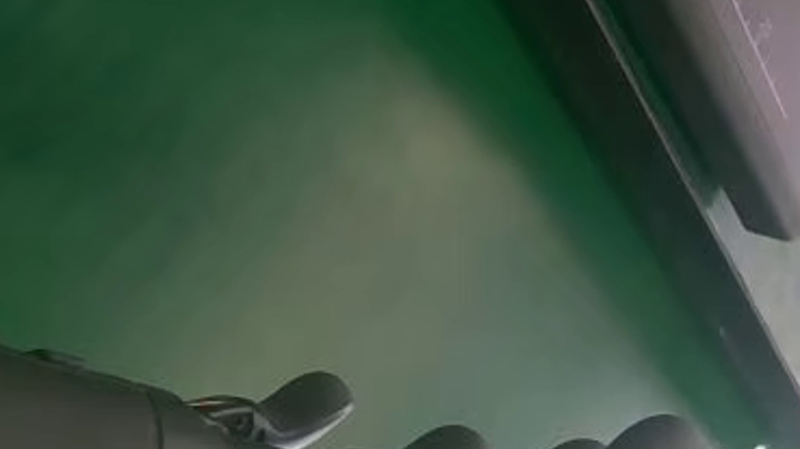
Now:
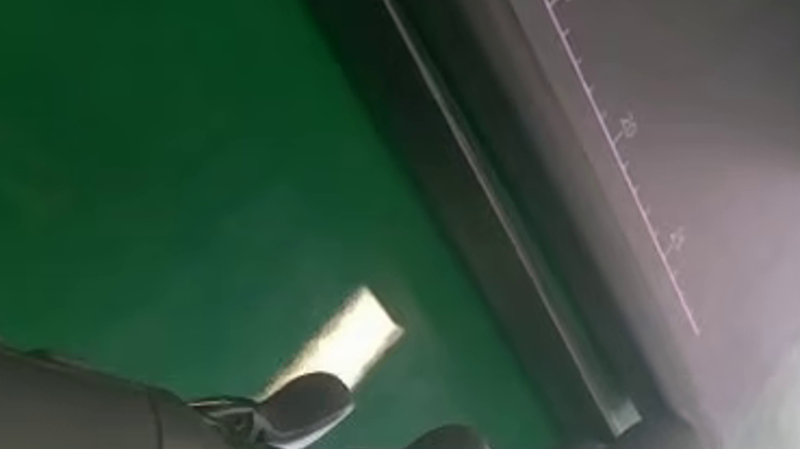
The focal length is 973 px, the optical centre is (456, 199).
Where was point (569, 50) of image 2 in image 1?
out of view
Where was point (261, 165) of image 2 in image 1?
out of view
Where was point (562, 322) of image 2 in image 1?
[658, 119]
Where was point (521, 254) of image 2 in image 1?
[619, 57]
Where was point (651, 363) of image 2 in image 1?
[745, 148]
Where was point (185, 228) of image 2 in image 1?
[311, 58]
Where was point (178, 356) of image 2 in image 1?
[315, 177]
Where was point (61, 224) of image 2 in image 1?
[206, 59]
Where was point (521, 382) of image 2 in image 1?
[613, 189]
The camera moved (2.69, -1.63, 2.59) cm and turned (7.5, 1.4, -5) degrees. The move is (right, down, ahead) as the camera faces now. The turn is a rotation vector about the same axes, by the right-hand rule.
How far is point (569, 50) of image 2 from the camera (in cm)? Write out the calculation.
In image 1: out of view, so can't triangulate
Depth ≈ 23.4 cm
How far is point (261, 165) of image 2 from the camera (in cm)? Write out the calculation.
In image 1: out of view, so can't triangulate
Depth ≈ 28.1 cm
